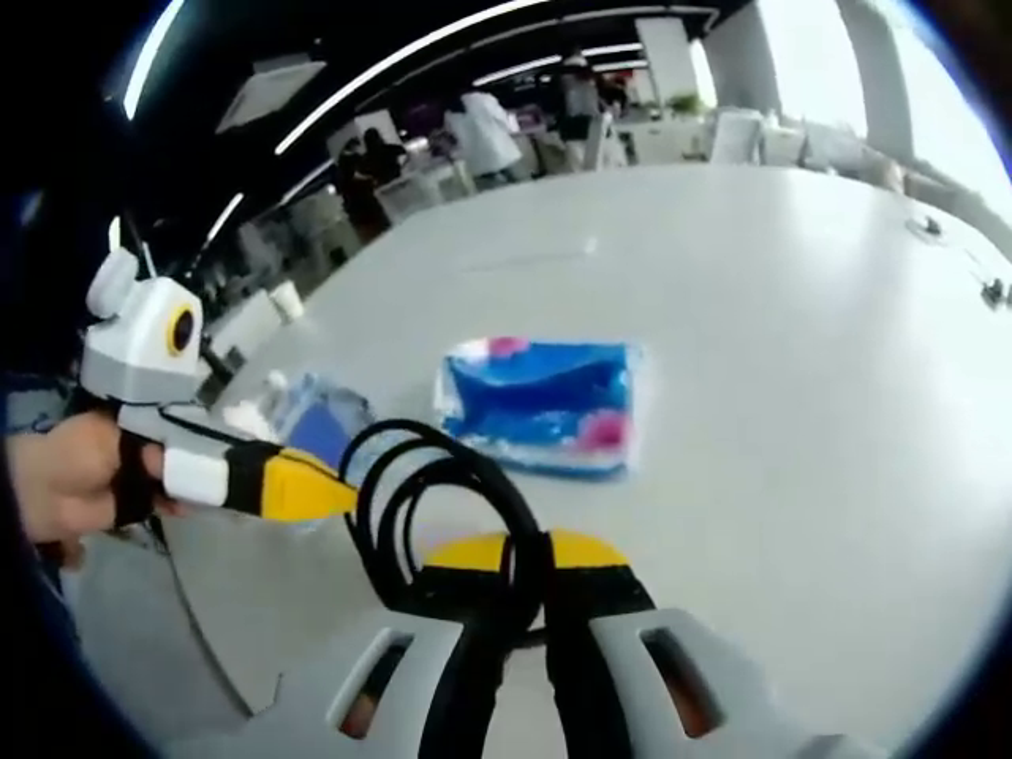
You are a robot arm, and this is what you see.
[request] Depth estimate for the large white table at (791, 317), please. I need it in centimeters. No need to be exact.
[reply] 21 centimeters
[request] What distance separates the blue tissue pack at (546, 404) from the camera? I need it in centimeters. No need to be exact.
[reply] 21 centimeters
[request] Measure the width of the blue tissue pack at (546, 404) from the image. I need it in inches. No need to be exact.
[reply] 5 inches
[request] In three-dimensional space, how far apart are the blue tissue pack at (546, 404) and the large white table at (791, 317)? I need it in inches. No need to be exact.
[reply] 9 inches
